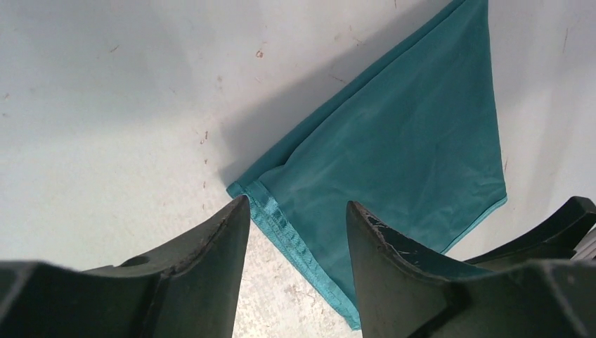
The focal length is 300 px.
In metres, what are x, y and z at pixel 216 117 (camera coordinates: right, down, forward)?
(-0.049, -0.031, 0.178)

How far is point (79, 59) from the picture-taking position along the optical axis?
0.14m

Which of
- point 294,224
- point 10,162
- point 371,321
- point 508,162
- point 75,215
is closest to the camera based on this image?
point 371,321

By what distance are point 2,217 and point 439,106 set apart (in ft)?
0.98

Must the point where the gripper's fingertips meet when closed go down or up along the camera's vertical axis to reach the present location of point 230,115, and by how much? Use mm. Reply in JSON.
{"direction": "up", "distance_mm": 50}

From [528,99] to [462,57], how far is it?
0.13 metres

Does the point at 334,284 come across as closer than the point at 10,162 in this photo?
No

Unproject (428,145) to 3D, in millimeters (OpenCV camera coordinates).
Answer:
(115, -22, 268)

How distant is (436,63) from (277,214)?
0.17 metres

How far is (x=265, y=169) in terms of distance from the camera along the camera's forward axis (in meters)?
0.20

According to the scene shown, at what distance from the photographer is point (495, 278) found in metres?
0.04

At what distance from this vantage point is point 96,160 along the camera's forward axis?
6.18 inches

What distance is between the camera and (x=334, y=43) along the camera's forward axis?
195mm

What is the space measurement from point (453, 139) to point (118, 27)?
10.66 inches

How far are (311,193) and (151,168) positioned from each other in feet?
0.36

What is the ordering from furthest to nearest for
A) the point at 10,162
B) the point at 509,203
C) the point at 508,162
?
the point at 509,203, the point at 508,162, the point at 10,162

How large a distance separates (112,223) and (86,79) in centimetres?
7.9

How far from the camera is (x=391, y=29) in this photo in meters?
0.21

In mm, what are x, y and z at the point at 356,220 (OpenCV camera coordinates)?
(22, 19, 116)

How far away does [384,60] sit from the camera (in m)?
0.22

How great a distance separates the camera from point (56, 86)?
139mm

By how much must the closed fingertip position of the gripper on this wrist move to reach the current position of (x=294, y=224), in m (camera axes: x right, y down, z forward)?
(-0.002, 0.023, 0.076)

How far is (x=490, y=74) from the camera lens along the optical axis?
0.906ft

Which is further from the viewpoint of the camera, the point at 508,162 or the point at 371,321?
the point at 508,162

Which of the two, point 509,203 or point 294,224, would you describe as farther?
point 509,203

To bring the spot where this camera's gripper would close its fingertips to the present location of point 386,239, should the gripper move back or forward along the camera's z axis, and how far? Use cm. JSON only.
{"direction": "back", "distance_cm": 5.7}

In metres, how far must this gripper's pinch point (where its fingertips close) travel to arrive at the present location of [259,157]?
0.06
